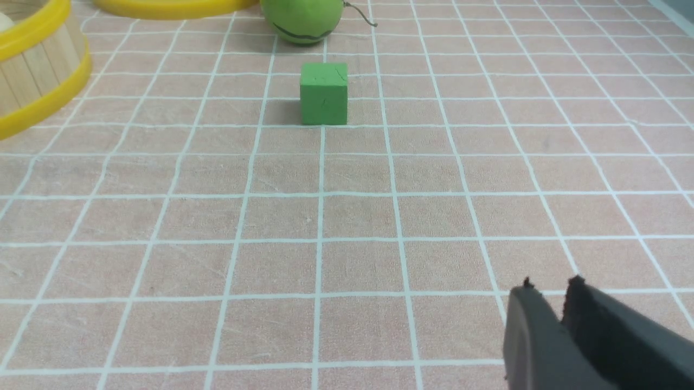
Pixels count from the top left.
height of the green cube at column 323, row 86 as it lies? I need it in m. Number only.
0.035

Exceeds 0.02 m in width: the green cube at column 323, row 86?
Yes

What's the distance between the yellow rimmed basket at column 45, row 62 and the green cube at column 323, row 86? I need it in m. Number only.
0.209

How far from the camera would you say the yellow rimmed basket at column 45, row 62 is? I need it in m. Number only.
0.367

